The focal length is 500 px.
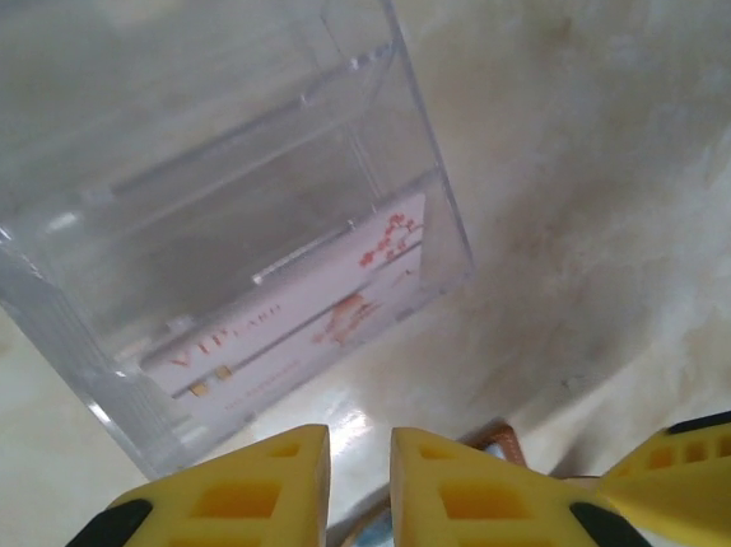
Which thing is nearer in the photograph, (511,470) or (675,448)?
(511,470)

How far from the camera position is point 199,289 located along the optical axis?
161mm

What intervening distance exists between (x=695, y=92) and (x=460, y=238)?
0.150m

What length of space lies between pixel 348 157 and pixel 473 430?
12.4 centimetres

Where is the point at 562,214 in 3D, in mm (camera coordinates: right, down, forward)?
(85, -26, 217)

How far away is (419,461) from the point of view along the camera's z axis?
0.076 m

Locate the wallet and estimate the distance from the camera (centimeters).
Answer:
(499,439), 21.2 centimeters

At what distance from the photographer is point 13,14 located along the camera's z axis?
134 millimetres

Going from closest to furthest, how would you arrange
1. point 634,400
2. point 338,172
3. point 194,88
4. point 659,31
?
1. point 194,88
2. point 338,172
3. point 659,31
4. point 634,400

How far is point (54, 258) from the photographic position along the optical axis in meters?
0.144

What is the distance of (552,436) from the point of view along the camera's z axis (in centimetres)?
22.9

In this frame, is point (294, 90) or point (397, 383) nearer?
point (294, 90)

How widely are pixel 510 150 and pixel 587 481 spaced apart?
15.4 centimetres

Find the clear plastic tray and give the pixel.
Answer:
(213, 149)

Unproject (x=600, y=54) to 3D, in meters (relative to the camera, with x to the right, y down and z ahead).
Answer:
(0.102, -0.095, 0.216)

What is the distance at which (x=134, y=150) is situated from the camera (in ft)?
0.489

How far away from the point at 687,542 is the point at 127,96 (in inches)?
9.38

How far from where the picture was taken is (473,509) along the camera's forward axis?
73 millimetres

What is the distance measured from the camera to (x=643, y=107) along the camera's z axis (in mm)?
229
